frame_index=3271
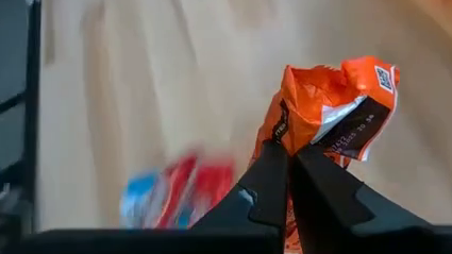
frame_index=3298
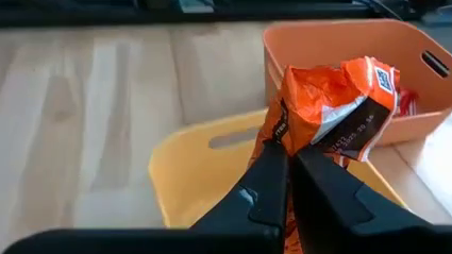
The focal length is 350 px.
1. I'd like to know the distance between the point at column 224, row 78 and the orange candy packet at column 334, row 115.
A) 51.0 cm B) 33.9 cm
B
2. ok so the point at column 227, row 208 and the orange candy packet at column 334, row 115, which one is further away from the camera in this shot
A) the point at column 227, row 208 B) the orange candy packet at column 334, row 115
B
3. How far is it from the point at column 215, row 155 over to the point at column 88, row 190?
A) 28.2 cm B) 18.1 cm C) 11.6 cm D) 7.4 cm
C
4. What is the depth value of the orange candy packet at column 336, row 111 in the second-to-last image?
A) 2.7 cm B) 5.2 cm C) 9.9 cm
C
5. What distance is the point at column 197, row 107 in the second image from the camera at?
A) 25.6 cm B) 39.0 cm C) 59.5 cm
B
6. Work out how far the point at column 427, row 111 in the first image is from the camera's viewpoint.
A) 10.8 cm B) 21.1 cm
B
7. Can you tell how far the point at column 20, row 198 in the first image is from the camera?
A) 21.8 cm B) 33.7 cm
B
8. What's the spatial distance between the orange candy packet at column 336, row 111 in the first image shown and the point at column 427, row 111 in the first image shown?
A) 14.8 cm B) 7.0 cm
A
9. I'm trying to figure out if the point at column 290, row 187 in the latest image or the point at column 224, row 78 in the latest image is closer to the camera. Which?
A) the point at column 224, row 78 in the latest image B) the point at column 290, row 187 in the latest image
B
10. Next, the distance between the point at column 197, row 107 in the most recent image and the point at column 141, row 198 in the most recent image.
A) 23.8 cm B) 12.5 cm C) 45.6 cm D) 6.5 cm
B
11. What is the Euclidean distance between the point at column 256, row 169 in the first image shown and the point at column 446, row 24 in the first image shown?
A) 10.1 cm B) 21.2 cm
B
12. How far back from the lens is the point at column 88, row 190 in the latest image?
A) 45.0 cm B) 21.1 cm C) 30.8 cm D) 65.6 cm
C
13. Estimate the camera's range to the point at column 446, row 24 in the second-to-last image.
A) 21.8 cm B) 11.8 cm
A
